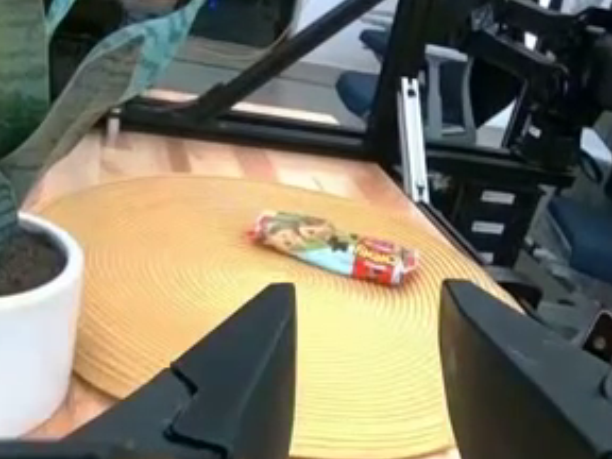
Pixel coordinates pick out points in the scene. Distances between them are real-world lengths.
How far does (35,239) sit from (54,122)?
9.6 cm

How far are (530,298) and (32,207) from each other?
0.408 meters

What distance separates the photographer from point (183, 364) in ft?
0.251

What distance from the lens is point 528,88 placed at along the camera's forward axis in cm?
89.5

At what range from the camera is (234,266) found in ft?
1.672

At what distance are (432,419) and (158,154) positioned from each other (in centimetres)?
41.0

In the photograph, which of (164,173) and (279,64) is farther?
(279,64)

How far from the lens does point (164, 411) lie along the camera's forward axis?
66mm

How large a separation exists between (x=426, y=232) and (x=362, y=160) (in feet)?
0.658

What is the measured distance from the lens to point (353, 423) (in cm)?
37.9

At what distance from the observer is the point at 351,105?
2.826m

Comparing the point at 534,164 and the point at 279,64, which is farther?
the point at 534,164

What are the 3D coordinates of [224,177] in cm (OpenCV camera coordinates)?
(-7.9, -5.1, 66.4)

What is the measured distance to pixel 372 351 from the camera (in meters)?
0.448

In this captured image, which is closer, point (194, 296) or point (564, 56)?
point (194, 296)

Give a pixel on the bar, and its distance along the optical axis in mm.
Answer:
[334, 249], 538 mm

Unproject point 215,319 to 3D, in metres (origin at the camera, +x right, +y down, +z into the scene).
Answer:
(-0.057, 0.057, 0.441)

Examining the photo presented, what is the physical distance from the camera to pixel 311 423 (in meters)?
0.371
